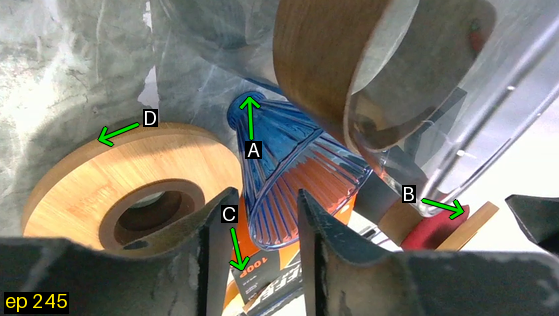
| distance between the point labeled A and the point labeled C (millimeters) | 128 |
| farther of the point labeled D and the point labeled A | point labeled A |
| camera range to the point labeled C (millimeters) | 220 |
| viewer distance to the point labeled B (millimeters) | 294 |
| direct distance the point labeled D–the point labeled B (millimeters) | 321 |
